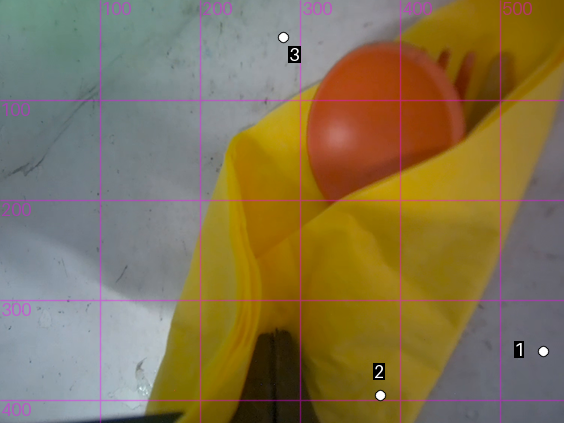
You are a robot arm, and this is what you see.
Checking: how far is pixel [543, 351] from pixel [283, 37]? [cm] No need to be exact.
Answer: 12 cm
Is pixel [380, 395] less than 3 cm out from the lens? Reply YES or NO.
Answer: NO
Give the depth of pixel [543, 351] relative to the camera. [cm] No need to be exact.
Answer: 7 cm
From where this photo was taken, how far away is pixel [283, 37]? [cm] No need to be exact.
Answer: 9 cm
